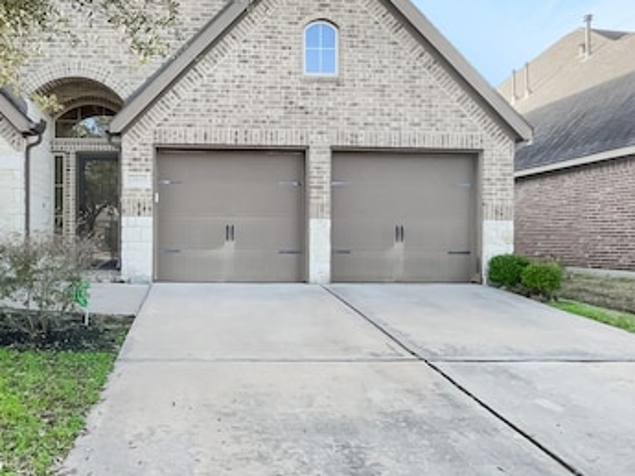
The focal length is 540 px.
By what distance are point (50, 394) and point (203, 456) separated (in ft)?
5.40

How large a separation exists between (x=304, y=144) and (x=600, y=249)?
7947 mm

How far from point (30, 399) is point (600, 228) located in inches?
533

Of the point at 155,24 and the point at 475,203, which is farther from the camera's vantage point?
the point at 475,203

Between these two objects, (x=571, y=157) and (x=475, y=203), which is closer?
(x=475, y=203)

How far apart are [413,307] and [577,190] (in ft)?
27.4

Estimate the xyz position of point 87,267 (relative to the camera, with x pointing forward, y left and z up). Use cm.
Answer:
(645, 292, -37)

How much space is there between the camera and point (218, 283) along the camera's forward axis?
1032 centimetres

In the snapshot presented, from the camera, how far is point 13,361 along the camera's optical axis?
4.92 metres

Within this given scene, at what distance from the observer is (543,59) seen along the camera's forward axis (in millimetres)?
25485

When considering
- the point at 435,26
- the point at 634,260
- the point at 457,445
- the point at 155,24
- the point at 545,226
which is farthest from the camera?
the point at 545,226

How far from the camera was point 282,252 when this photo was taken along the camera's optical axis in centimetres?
1080

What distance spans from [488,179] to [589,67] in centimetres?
1164

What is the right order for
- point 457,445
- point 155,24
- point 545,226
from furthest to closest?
point 545,226
point 155,24
point 457,445

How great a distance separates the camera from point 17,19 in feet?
14.7

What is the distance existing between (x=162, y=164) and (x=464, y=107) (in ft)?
19.6

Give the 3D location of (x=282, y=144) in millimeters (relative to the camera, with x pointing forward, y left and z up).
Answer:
(10403, 738, 1836)

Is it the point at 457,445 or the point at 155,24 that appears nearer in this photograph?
the point at 457,445

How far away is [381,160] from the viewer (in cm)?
1111

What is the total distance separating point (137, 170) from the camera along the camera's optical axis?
9.77m

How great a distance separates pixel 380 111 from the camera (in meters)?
10.7

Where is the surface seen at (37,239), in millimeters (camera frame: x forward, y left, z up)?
(6131, 3433, -28)

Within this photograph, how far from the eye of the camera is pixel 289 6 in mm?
10246
